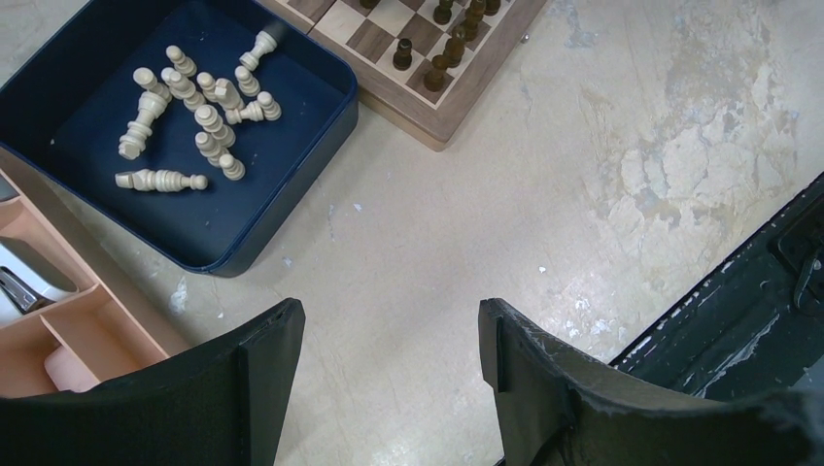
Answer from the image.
Tell me the sideways distance I'd have to cover to line up with the chessboard @ (356, 31).
Options: left 0.043 meters | right 0.043 meters
left 0.043 meters
How far does the dark blue tray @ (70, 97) sit to either side of the jaws?
Options: left 0.257 meters | right 0.257 meters
left 0.257 meters
Are the gripper fingertips closer than 0.4 meters to the dark pawn @ (401, 58)?
Options: Yes | No
Yes
From where this photo was taken, how far away is the chessboard @ (356, 31)?
Options: 0.532 meters | 0.344 meters
0.344 meters
What is the depth gap between the gripper fingertips and the dark blue tray, along the approach direction only?
Options: 0.149 meters | 0.210 meters
0.210 meters
